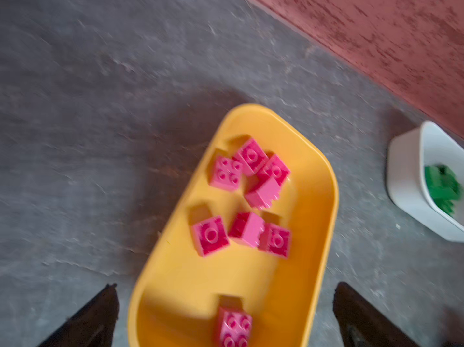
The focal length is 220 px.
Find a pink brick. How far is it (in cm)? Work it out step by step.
Location: (210, 236)
Edges: (193, 242), (225, 230)
Size in the image = sqrt((225 - 193)^2 + (242 - 230)^2) = 34 px
Real size ≈ 3.5 cm
Distance = focal length * real size / size in the image = 220 * 3.5 / 34 = 22.6 cm
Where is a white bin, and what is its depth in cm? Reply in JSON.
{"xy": [405, 181], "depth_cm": 37.9}
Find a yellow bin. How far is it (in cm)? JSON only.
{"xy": [184, 284], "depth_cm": 22.7}
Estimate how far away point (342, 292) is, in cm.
8.9
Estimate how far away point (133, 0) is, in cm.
27.9
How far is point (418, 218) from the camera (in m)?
0.41
